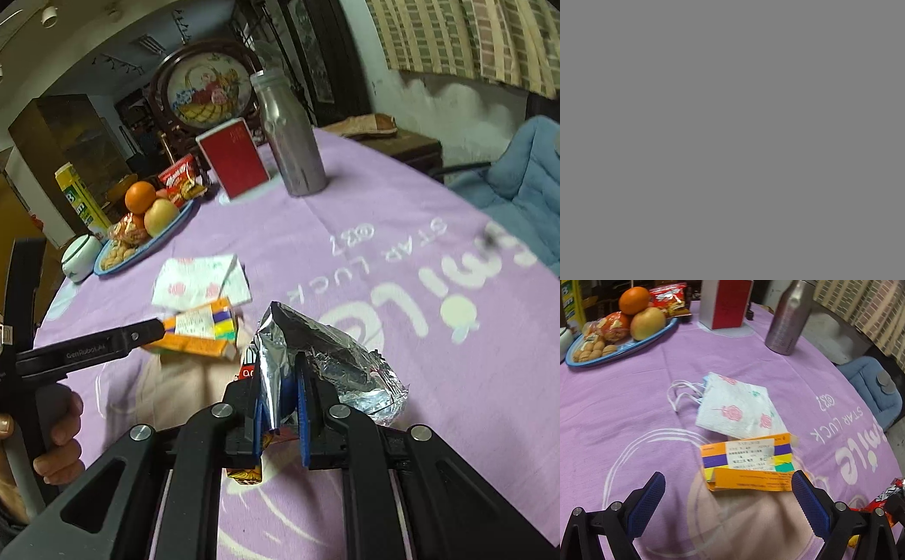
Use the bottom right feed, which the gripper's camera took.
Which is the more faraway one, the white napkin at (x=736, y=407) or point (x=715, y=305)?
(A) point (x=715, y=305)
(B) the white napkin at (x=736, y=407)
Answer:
(A) point (x=715, y=305)
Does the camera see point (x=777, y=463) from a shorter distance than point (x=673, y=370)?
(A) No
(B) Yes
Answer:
(B) Yes
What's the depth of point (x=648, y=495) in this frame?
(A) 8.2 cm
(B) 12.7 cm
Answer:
(A) 8.2 cm
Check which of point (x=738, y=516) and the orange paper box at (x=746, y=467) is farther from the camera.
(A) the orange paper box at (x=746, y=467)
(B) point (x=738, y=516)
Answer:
(A) the orange paper box at (x=746, y=467)
